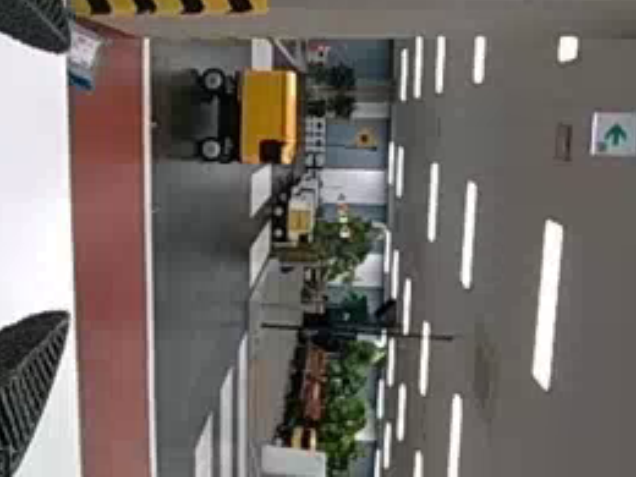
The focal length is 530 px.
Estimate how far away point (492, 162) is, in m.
5.574
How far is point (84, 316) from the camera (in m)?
2.483
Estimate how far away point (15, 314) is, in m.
0.460
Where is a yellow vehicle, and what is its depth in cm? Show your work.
Location: (255, 94)
Edge pixels: (248, 72), (248, 162)
Apparent size = 162 - 72 = 90 px
Real size ≈ 70.0 cm
Depth = focal length * real size / apparent size = 530 * 70.0 / 90 = 412.2 cm
